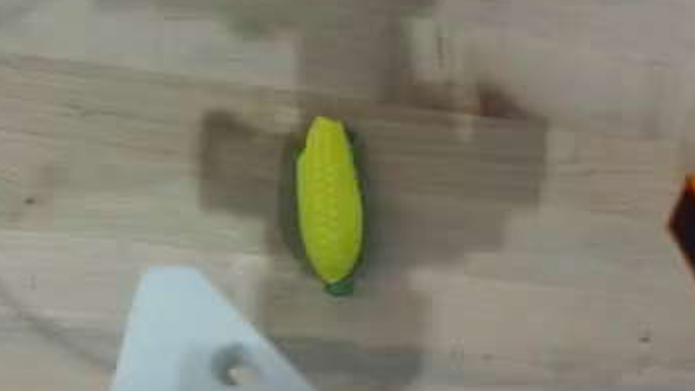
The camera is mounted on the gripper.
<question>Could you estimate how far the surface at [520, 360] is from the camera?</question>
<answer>The surface at [520, 360] appears at a camera distance of 41.9 cm.</answer>
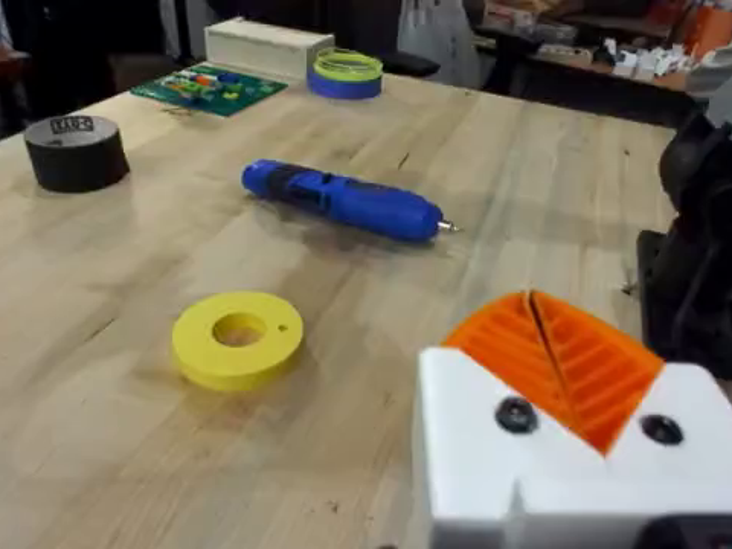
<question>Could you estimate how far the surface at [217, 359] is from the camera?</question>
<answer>The surface at [217, 359] appears at a camera distance of 37.3 cm.</answer>
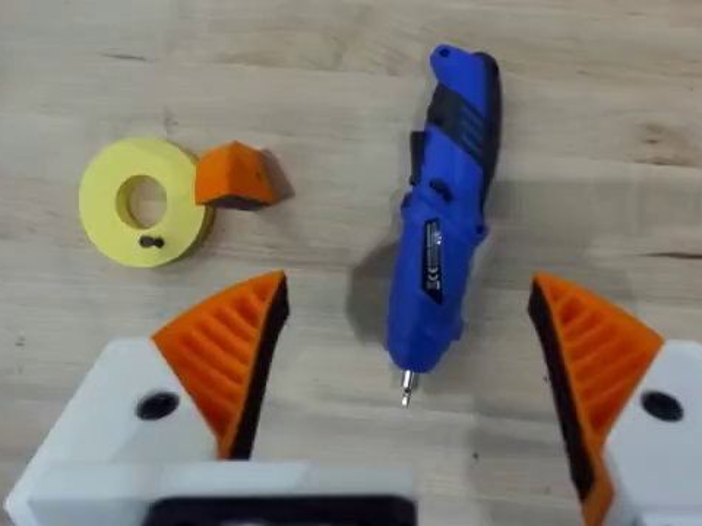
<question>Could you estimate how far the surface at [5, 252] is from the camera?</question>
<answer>The surface at [5, 252] appears at a camera distance of 41.0 cm.</answer>
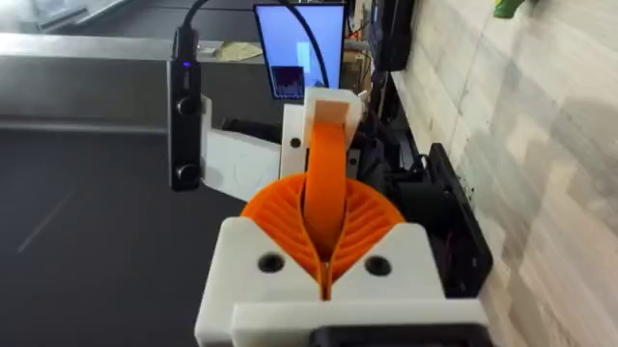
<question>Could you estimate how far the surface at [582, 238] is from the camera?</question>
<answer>The surface at [582, 238] appears at a camera distance of 22.1 cm.</answer>
